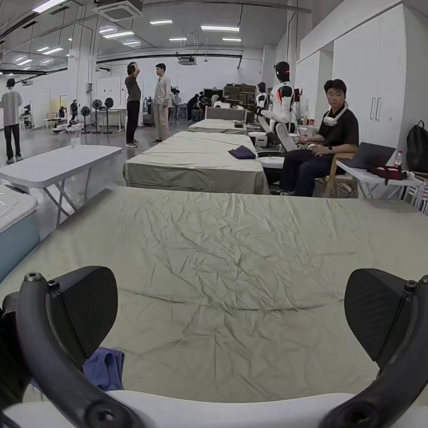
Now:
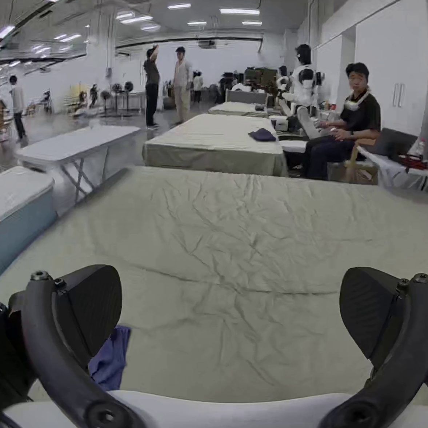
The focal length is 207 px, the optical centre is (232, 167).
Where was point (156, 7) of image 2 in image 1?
[139, 23]
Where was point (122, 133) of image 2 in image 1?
[106, 152]
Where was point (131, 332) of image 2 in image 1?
[124, 357]
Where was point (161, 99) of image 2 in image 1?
[142, 115]
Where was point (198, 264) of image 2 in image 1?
[185, 286]
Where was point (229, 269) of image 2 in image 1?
[216, 289]
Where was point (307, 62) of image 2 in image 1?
[285, 79]
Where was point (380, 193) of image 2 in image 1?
[361, 206]
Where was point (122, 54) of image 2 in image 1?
[102, 69]
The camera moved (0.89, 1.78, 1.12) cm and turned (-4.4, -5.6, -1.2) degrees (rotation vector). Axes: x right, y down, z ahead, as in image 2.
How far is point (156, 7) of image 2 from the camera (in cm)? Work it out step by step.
Same point in image 1: (139, 23)
Lens distortion: too large to triangulate
Depth ≈ 567.3 cm
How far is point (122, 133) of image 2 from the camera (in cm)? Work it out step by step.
Same point in image 1: (106, 152)
Lens distortion: too large to triangulate
Depth ≈ 98.7 cm
